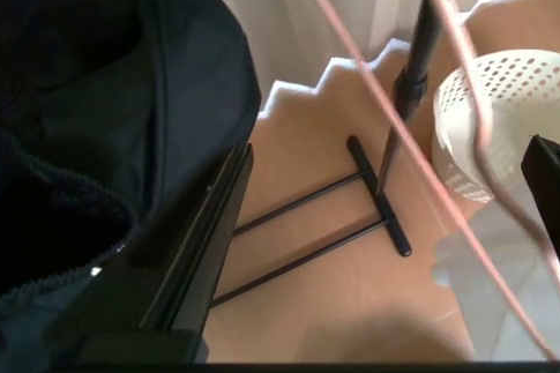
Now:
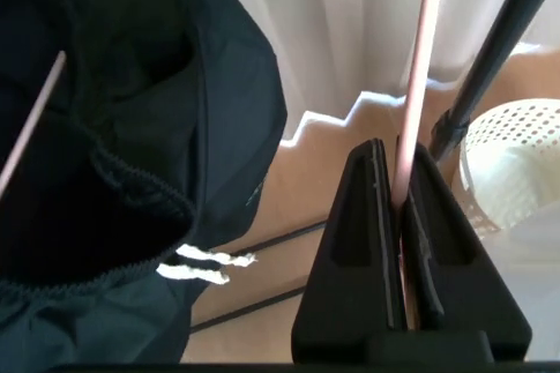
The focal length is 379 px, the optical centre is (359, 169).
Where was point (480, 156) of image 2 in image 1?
[457, 115]
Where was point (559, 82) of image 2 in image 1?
[530, 30]
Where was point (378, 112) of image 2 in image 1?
[350, 78]
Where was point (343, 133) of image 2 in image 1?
[316, 101]
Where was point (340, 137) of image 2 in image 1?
[313, 106]
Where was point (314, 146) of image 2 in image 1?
[287, 115]
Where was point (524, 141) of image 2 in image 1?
[500, 95]
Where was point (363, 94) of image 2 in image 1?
[333, 60]
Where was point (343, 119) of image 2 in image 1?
[314, 87]
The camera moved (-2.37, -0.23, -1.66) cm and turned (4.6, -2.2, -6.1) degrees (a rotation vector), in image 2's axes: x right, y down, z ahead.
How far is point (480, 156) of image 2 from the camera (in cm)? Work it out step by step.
In image 1: (457, 115)
Lens distortion: small
Without the rotation = (457, 115) rotated by (-4.6, 2.2, 6.1) degrees = (476, 157)
Disparity in x = 476 - 480 = -4 px, too small to triangulate
Depth: about 125.0 cm
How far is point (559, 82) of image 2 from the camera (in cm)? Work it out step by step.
In image 1: (530, 30)
Lens distortion: small
Without the rotation = (530, 30) rotated by (-4.6, 2.2, 6.1) degrees = (556, 81)
Disparity in x = 556 - 559 = -3 px, too small to triangulate
Depth: about 137.5 cm
